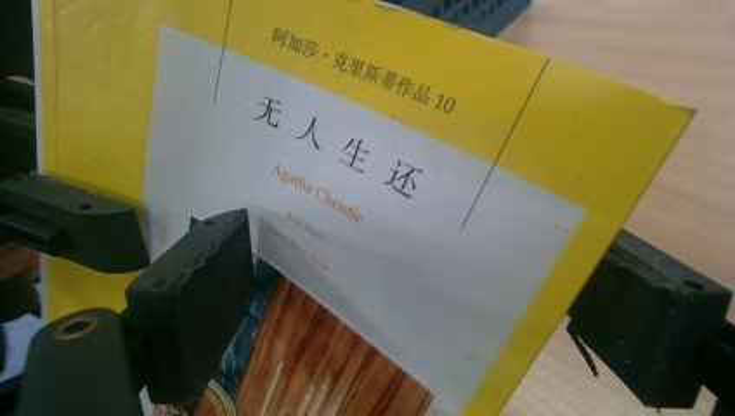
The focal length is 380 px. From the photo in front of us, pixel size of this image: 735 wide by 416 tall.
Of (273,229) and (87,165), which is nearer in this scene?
(273,229)

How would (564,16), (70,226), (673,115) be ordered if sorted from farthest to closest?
(564,16)
(70,226)
(673,115)

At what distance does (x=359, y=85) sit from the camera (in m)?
0.074

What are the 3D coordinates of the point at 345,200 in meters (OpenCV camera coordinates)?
(-0.004, -0.002, 0.078)

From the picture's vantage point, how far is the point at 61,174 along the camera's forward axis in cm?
11.8

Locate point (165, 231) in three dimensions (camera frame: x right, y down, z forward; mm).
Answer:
(-60, 7, 112)

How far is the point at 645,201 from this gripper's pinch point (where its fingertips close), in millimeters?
183

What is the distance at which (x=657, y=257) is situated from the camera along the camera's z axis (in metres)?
0.072

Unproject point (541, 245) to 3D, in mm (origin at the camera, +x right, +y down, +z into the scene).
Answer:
(31, 6, 67)

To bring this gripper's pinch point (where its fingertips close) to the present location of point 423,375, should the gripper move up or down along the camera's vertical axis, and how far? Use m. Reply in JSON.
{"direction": "down", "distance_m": 0.027}

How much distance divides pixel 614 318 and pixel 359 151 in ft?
0.195

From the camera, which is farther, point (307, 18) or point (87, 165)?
point (87, 165)

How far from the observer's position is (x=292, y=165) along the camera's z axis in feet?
0.265

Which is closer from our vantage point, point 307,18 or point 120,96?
point 307,18

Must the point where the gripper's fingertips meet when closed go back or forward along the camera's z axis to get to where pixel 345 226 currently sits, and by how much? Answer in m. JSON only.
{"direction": "back", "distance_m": 0.033}

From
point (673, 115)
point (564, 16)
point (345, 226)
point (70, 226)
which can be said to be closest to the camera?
point (673, 115)

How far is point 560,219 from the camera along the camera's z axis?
0.065 m

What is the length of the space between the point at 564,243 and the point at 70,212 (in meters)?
0.118

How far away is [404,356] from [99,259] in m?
0.090

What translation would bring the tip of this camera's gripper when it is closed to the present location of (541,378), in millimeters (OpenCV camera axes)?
(70, 68, 55)

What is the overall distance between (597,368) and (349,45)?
0.569 feet

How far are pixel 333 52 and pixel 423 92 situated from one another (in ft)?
0.065

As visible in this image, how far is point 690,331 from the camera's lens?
2.45 inches

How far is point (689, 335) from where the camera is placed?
6.2cm

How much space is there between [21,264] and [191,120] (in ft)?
0.493

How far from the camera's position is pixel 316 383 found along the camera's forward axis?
91 mm

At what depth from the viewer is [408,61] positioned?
6.9cm
